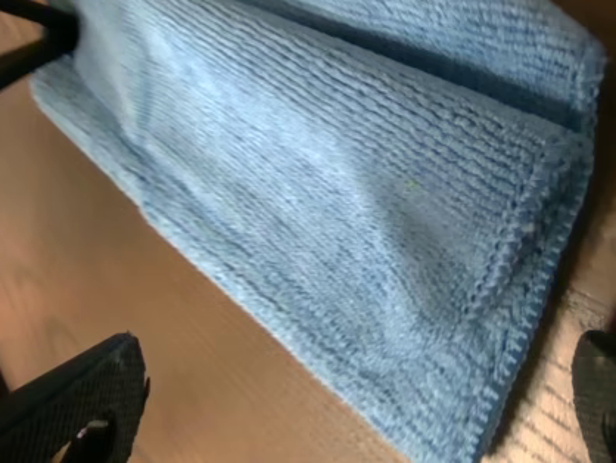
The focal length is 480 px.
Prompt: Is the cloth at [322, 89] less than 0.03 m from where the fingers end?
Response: no

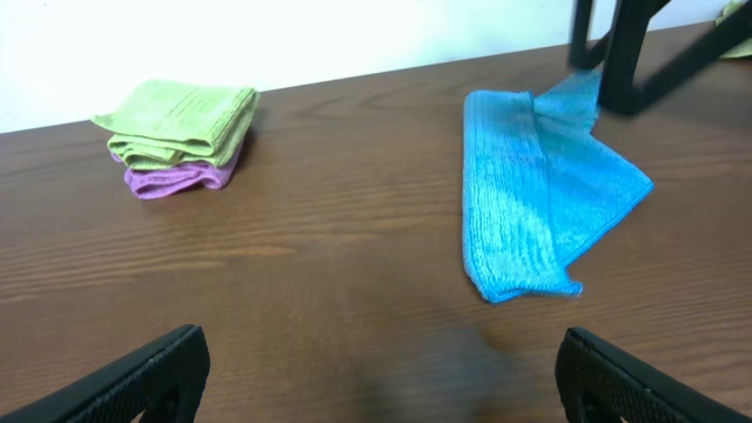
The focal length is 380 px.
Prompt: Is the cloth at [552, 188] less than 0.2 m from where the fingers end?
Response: no

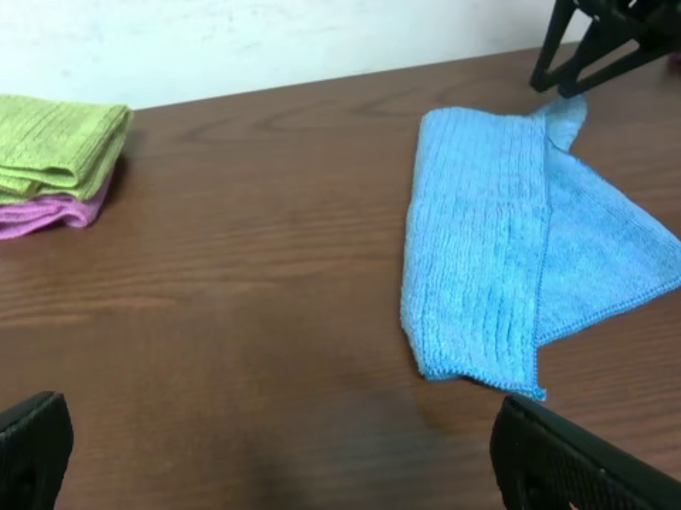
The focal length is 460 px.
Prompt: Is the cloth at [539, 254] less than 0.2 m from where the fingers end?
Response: no

